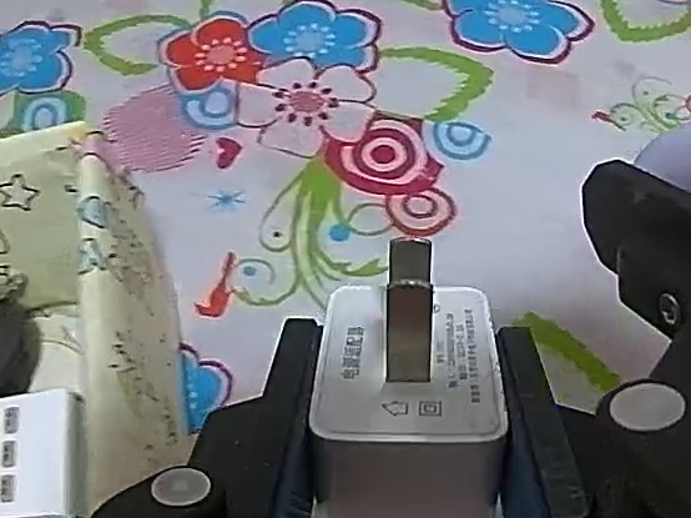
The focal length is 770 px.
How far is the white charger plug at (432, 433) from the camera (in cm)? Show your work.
True span ≈ 2.3 cm
Edges: (315, 437), (507, 431)
Span in the image = √((507 - 315)² + (437 - 431)²) = 192 px
Depth = focal length · true span / span in the image = 770 · 2.3 / 192 = 9.2 cm
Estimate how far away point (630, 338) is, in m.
0.28
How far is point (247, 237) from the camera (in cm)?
31.9
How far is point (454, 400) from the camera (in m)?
0.09
